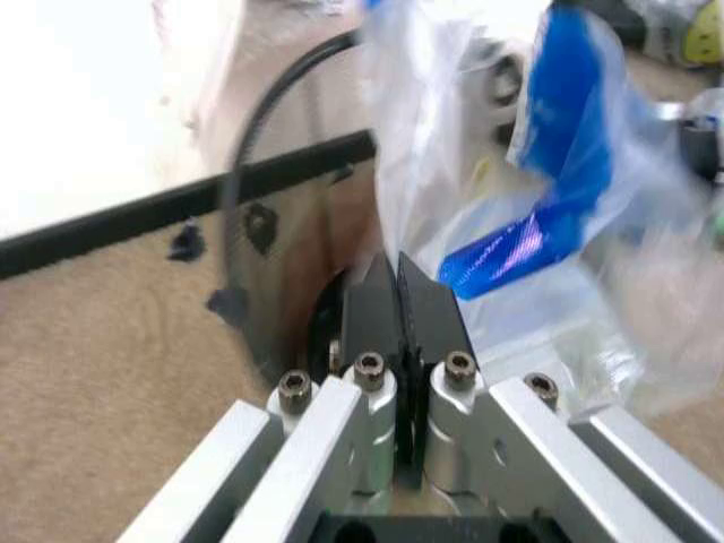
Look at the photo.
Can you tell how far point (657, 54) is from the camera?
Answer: 85 cm.
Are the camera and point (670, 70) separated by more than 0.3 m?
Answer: Yes.
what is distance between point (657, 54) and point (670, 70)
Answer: 4 cm.
